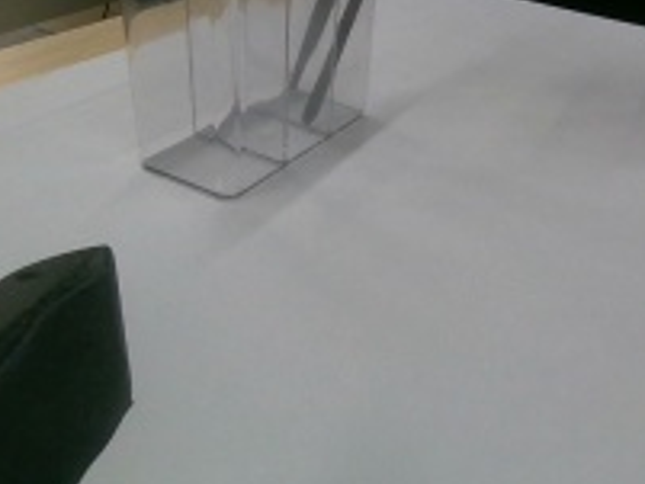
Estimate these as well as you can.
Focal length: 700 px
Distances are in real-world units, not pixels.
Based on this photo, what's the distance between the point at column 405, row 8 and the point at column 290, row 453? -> about 472 mm
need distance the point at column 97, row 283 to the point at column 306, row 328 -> about 181 mm
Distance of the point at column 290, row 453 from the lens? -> about 213 mm
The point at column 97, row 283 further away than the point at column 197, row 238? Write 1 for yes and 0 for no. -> 0
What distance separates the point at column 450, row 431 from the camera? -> about 221 mm
